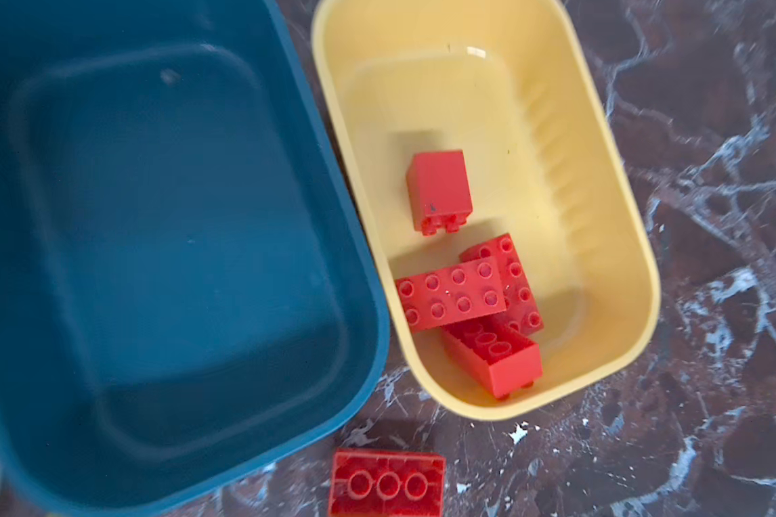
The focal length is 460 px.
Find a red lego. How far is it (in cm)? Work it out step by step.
Position in the image: (384, 485)
Edges: (331, 485), (444, 485)
Span in the image = 444 - 331 = 113 px
Real span ≈ 6.4 cm
Distance = focal length × real span / span in the image = 460 × 6.4 / 113 = 26.1 cm
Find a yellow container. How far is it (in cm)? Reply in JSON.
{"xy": [448, 51], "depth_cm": 32.8}
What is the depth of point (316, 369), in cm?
27.1
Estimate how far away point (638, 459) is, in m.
0.327
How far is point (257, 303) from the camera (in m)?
0.269
